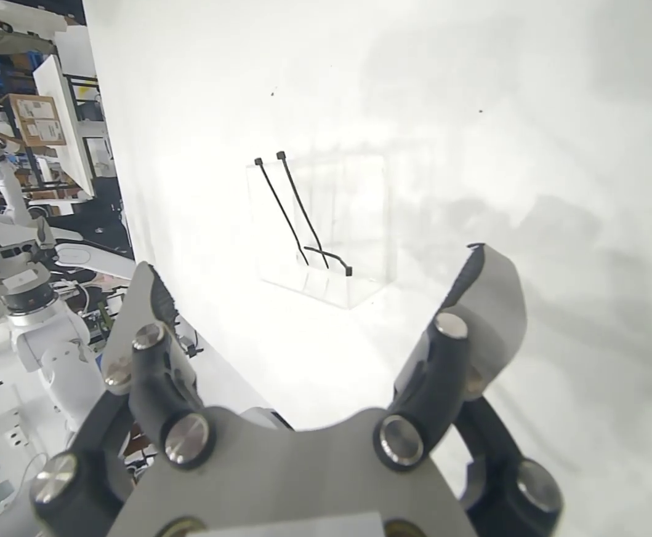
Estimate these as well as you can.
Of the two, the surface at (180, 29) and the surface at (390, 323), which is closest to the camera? the surface at (390, 323)
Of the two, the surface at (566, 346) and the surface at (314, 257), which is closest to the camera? the surface at (566, 346)
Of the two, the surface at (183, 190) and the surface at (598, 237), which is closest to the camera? the surface at (598, 237)
